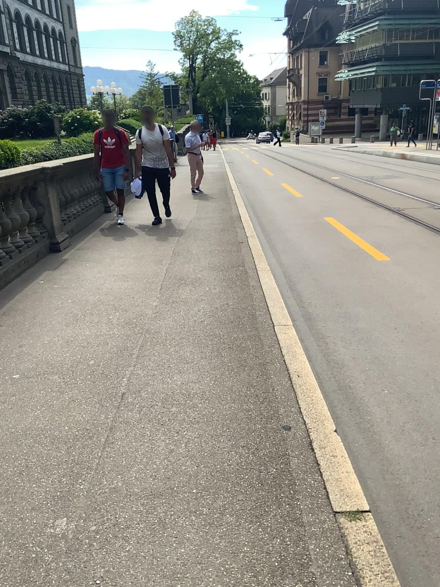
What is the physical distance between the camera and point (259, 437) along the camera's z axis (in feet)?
7.84

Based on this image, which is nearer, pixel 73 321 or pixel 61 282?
pixel 73 321

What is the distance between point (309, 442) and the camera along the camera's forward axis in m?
2.35

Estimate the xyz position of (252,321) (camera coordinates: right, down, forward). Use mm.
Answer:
(263, 270, 3873)

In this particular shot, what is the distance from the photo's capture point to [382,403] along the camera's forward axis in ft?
9.25

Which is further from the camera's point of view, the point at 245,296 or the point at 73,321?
the point at 245,296

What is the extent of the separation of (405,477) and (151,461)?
1167mm

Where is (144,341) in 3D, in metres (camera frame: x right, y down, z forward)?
(-0.53, 0.39, 3.48)

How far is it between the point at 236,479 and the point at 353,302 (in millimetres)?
2660

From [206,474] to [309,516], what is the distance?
48 cm

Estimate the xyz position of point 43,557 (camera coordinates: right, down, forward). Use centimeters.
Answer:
(-63, 97, 174)

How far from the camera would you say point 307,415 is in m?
2.57

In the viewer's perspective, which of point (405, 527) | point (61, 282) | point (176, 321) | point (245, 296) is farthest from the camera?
point (61, 282)

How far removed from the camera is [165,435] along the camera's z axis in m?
2.42

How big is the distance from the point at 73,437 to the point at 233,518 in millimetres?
934

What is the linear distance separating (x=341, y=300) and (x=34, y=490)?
10.4 feet

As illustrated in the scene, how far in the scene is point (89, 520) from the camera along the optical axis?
1.89 meters

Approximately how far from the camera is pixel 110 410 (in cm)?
263

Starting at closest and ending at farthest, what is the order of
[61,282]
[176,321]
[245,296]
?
[176,321], [245,296], [61,282]

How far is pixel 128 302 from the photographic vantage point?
4238 mm

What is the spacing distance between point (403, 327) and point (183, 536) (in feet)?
8.65

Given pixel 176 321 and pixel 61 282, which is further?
pixel 61 282

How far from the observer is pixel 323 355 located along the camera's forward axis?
3.48 metres
